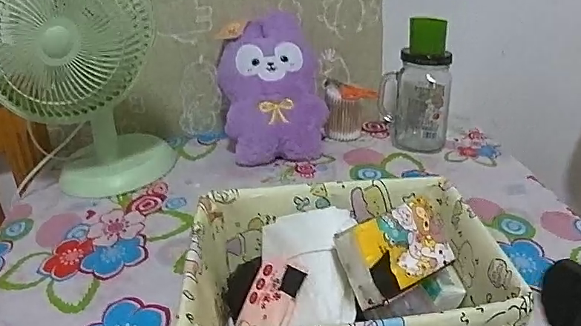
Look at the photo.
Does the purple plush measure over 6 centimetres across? Yes
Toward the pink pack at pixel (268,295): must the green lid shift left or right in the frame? Left
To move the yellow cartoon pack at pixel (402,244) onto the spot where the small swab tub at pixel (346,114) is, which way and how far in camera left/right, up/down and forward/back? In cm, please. Left: 0.6 centimetres, up: 15.9 centimetres, forward: 37.7 centimetres
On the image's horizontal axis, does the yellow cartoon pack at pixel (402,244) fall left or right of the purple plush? Right
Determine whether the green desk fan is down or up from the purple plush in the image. Up
